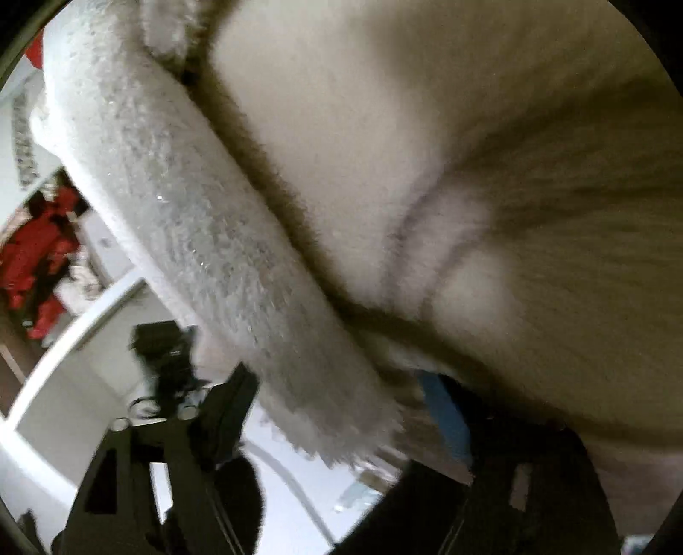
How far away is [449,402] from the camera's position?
0.089 m

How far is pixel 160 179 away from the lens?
0.256 feet

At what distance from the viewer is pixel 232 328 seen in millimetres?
98

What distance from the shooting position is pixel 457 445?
78 mm

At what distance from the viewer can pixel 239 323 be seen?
98 mm
